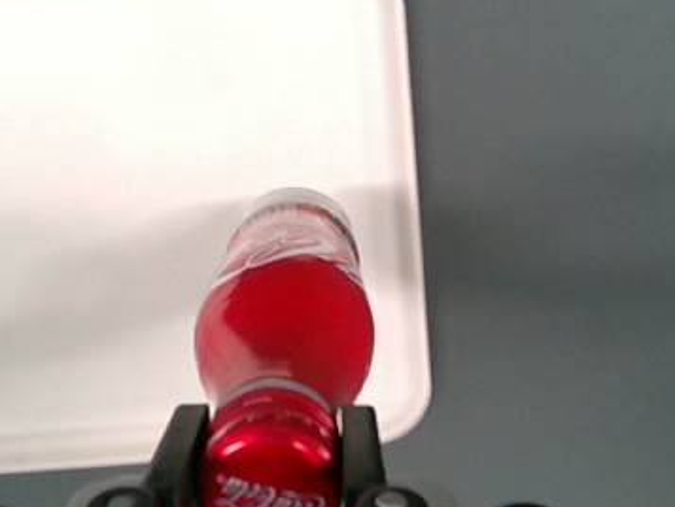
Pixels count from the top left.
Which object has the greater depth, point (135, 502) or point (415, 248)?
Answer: point (415, 248)
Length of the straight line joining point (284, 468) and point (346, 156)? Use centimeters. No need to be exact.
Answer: 25 cm
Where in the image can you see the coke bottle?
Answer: (278, 318)
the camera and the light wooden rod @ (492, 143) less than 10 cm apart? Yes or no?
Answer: I can't answer that: there isn't a light wooden rod in the photo.
